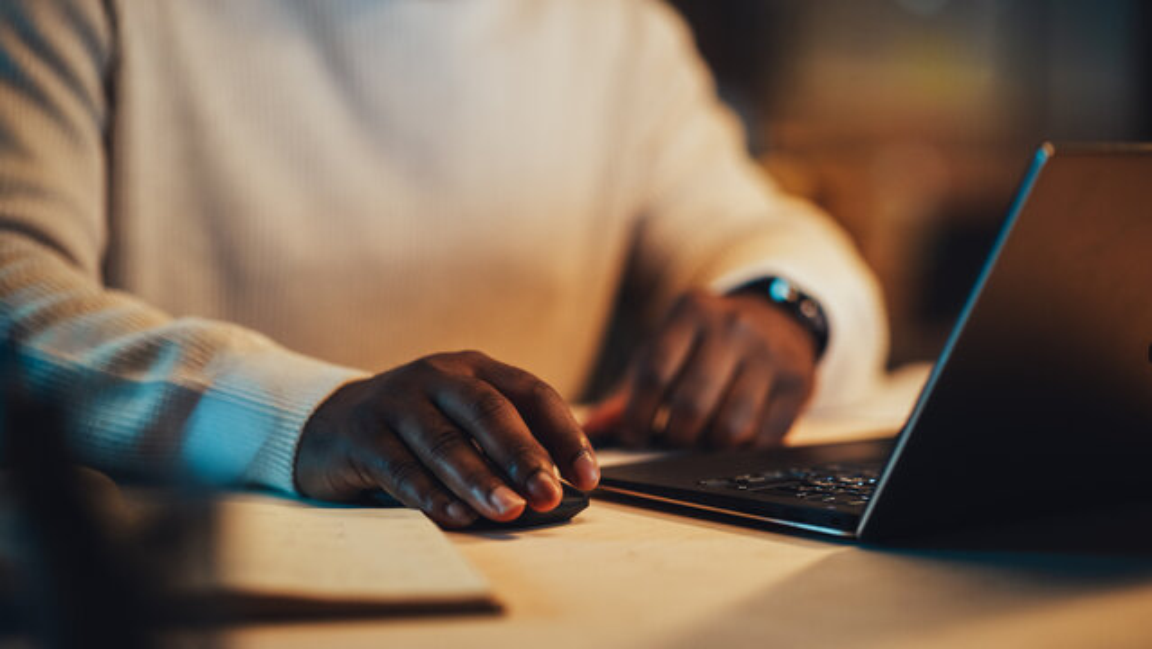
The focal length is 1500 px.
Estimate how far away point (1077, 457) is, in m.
0.64
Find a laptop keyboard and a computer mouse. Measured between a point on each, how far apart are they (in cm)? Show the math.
Laptop keyboard: pixel (810, 484), depth ≈ 69.2 cm
Computer mouse: pixel (516, 523), depth ≈ 64.6 cm
Gap across the image ≈ 13.4 cm
Depth gap = 69.2 - 64.6 = 4.6 cm
Straight-line distance = sqrt(gap across the image^2 + depth gap^2) = sqrt(13.4^2 + 4.6^2) = 14.2 cm
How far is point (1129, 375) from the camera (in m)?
0.62
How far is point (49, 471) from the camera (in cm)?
40.0
